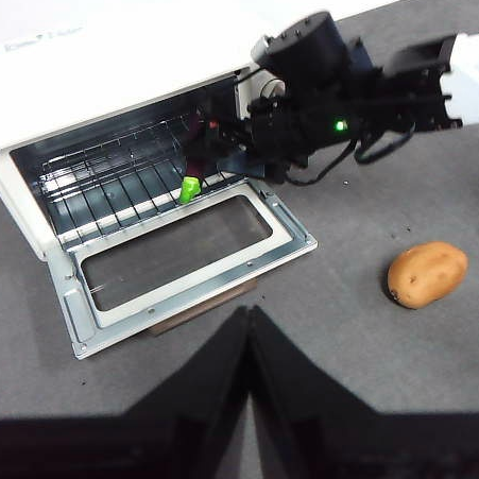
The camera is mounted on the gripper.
The potato at column 425, row 272 measures 0.061 meters across.
Judging from the image, the potato at column 425, row 272 is about 0.092 meters long.
As far as I can tell, the potato at column 425, row 272 is 0.521 meters from the camera.
In this image, the depth of the green cap at column 191, row 184 is roughly 0.561 meters.
